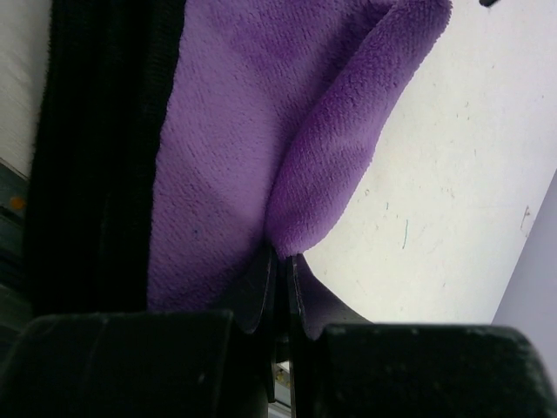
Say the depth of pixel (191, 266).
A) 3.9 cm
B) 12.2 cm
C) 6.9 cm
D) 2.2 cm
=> B
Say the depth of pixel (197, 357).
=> 3.1 cm
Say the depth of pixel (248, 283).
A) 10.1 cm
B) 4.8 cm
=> A
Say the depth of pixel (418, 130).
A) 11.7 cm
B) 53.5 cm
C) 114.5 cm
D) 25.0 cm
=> D
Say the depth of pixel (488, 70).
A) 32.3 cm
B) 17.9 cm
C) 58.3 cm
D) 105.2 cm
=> A
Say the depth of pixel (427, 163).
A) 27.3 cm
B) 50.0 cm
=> A
